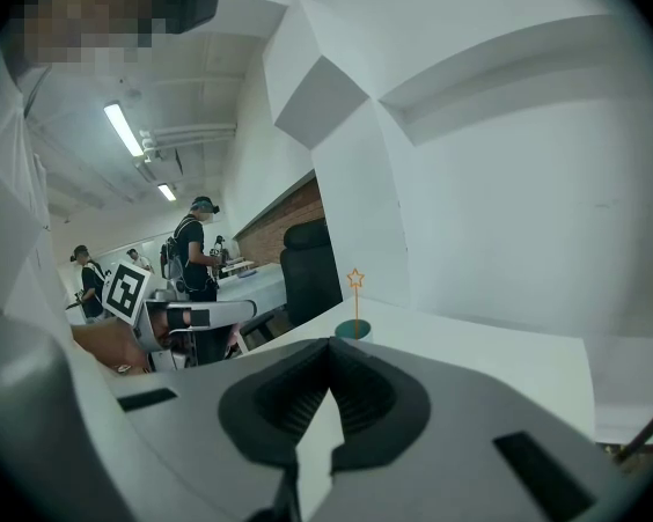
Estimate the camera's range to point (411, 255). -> About 20.2 inches
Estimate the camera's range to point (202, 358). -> About 8.0 inches
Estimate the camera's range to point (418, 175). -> About 20.9 inches
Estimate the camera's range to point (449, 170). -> About 18.3 inches
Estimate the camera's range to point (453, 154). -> About 17.1 inches
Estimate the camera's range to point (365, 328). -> About 14.1 inches
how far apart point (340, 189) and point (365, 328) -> About 20.8 inches
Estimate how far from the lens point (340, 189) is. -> About 26.1 inches
